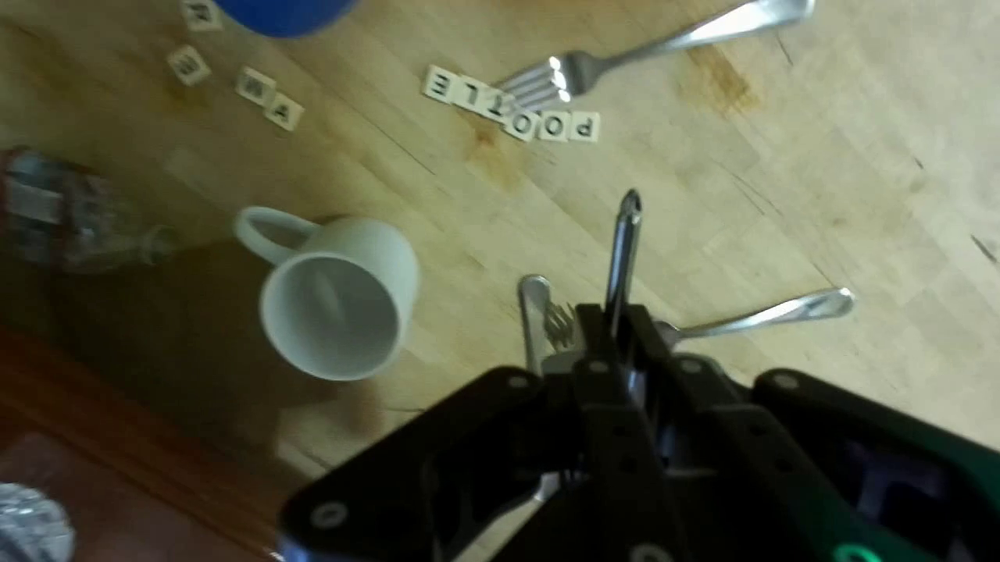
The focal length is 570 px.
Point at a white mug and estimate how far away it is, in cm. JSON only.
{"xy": [338, 293], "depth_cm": 39.2}
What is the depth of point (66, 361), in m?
0.315
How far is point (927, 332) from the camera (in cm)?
43.4
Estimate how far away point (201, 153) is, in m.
0.389
